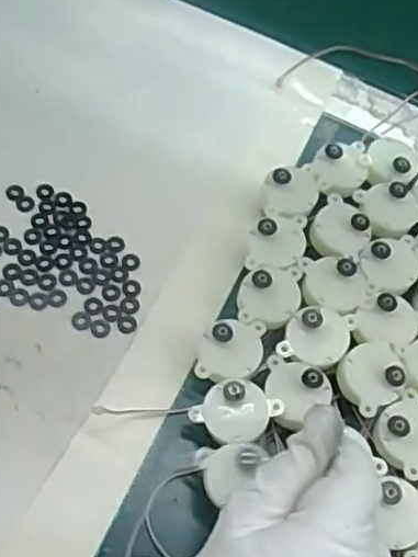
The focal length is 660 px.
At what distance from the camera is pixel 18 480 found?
312 mm

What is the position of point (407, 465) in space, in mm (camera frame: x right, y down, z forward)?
(94, 90, 322)

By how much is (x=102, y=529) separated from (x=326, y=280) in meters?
0.17

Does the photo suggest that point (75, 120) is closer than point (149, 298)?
No

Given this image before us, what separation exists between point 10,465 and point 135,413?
2.64 inches

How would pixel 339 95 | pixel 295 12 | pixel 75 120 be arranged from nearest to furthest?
1. pixel 75 120
2. pixel 339 95
3. pixel 295 12

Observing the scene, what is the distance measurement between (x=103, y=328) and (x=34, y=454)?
0.250 feet

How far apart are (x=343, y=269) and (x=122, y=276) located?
121mm

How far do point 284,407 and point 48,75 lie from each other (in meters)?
0.26

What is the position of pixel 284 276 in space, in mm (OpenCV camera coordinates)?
(40, 0, 359)

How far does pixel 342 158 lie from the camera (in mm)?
402

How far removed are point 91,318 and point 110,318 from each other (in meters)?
0.01

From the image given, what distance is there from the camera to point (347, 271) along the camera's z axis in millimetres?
359

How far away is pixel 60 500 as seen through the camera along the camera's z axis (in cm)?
31.0

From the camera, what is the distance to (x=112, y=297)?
0.36 metres

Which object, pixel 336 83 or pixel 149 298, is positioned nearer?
pixel 149 298

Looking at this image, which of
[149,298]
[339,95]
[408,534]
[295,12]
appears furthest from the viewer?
[295,12]

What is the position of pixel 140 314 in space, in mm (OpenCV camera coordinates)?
(-38, 20, 361)

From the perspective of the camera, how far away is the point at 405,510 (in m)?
0.31

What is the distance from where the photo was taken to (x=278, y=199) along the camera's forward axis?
0.38 meters

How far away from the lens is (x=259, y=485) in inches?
10.96

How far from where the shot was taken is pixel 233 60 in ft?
1.51

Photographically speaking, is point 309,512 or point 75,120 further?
point 75,120
